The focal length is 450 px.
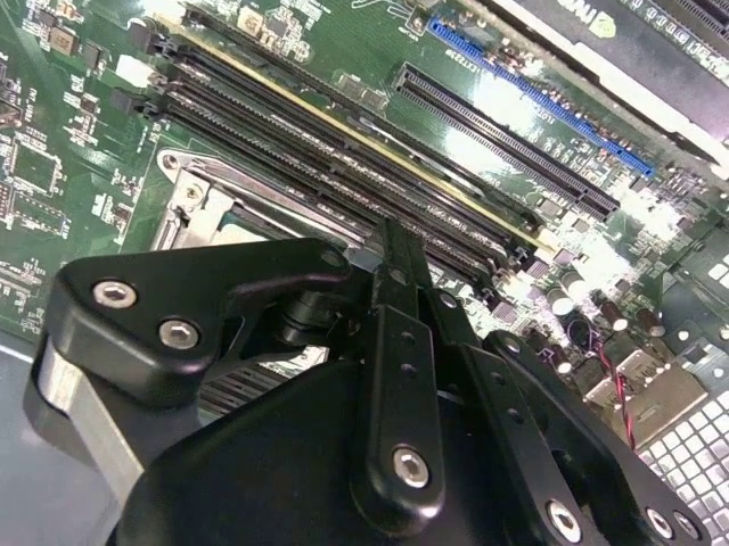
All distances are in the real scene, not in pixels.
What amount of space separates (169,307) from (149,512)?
0.112 ft

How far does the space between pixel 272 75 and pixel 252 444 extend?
12.2 centimetres

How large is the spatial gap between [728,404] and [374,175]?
0.495ft

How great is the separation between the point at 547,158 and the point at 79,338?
145 millimetres

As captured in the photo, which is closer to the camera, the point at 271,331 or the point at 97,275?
the point at 97,275

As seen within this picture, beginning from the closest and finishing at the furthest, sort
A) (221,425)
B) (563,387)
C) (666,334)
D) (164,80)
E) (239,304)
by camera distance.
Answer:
1. (221,425)
2. (239,304)
3. (563,387)
4. (164,80)
5. (666,334)

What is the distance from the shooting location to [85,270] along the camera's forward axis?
0.245 feet

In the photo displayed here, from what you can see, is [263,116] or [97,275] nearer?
[97,275]

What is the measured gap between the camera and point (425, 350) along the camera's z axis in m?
0.094

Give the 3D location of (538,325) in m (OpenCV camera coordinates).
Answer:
(0.077, 0.025, 0.197)

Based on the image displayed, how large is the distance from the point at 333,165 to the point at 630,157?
103mm

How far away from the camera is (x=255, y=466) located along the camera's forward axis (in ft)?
0.204

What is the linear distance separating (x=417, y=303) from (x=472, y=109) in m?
0.068

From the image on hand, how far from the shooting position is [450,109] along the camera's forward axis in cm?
14.6

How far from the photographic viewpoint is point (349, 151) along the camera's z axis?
0.530 feet

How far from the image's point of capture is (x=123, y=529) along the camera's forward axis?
5.1 centimetres

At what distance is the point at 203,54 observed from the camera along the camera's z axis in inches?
5.75

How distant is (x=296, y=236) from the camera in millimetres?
178

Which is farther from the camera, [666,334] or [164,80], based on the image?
[666,334]

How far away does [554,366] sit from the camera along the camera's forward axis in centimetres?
19.5

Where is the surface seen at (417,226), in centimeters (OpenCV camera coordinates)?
(2.1, -1.6, 17.5)

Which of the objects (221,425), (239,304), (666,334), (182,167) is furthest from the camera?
(666,334)

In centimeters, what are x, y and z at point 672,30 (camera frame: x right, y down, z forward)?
(9.8, -7.6, 14.1)
